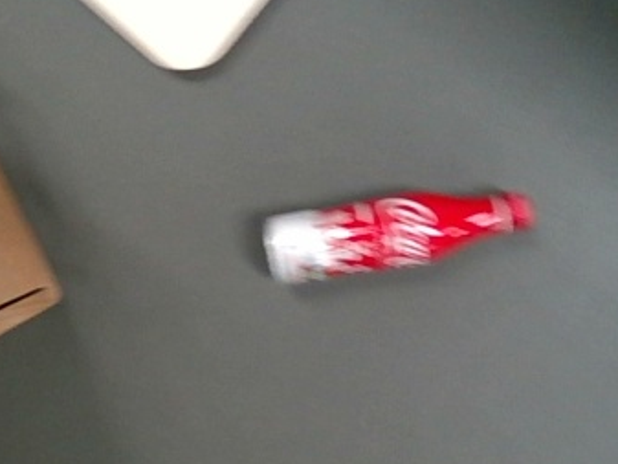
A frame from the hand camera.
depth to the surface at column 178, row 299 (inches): 22.6
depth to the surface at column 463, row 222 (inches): 20.8
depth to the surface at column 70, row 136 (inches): 22.2
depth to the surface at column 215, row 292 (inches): 22.6
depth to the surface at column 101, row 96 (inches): 22.0
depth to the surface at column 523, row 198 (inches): 21.5
